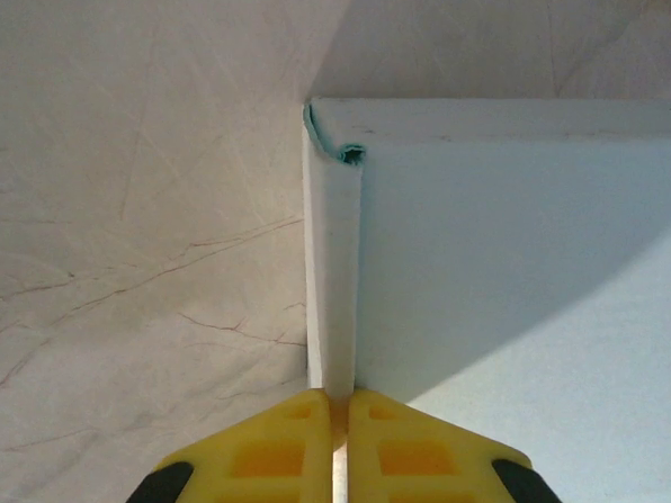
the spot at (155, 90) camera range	79 mm
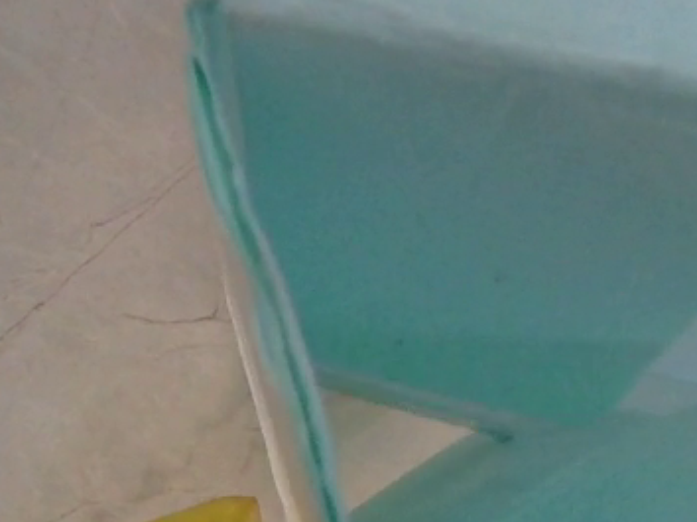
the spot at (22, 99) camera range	142 mm
